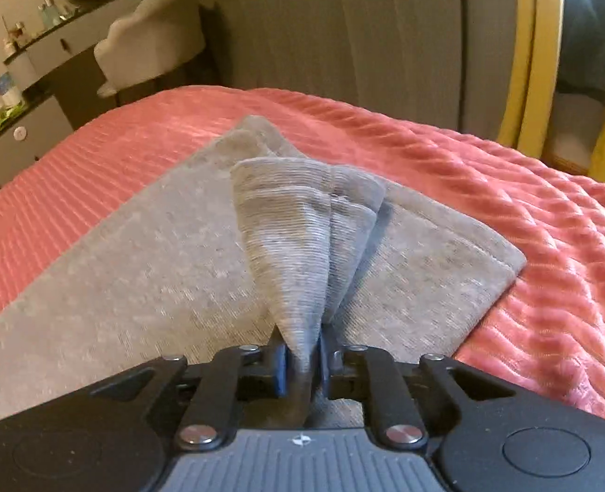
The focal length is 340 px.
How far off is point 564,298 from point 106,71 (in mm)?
1538

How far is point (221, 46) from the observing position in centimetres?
144.4

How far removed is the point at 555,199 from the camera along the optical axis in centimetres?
16.9

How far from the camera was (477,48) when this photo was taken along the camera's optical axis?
0.660 metres

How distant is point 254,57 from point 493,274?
1.469 meters

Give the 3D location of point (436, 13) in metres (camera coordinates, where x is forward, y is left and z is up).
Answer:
(0.666, -0.324, 0.562)

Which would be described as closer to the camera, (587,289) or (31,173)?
(587,289)

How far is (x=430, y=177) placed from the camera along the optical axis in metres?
0.214

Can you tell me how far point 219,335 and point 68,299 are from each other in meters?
0.145

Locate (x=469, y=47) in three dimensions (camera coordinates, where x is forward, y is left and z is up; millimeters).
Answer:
(673, -400, 474)

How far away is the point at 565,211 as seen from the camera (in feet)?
0.527

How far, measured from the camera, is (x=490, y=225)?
17.5 centimetres

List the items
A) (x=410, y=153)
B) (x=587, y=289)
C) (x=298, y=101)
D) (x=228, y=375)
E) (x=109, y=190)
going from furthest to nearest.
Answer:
(x=298, y=101), (x=109, y=190), (x=410, y=153), (x=587, y=289), (x=228, y=375)

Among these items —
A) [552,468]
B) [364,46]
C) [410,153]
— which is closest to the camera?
[552,468]

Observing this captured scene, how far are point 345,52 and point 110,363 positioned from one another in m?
1.075

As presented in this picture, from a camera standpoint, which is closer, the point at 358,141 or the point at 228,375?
the point at 228,375

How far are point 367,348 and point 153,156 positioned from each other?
0.313 metres

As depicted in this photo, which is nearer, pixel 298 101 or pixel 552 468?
pixel 552 468

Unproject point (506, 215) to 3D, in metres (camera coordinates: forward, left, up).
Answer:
(0.172, -0.114, 0.018)

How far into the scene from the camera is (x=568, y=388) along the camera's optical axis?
105 mm

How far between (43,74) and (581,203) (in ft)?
5.487

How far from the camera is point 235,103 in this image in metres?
0.399

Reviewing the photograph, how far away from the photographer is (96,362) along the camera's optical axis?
17.5cm
